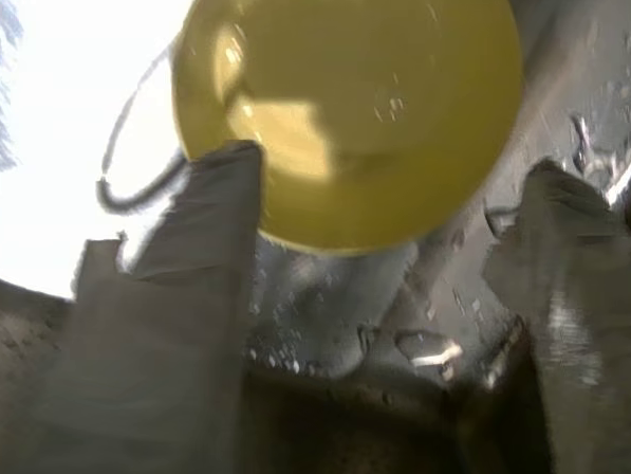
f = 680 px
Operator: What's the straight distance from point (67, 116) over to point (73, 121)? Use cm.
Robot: 0.3 cm
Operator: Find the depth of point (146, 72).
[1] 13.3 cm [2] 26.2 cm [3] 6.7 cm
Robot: 2
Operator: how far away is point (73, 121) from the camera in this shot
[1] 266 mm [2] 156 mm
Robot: 1
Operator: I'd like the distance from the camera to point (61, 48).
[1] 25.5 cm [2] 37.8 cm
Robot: 1
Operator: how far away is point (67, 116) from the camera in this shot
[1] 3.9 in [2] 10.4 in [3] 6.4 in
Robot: 2
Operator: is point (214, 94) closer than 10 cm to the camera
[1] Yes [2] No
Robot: 2
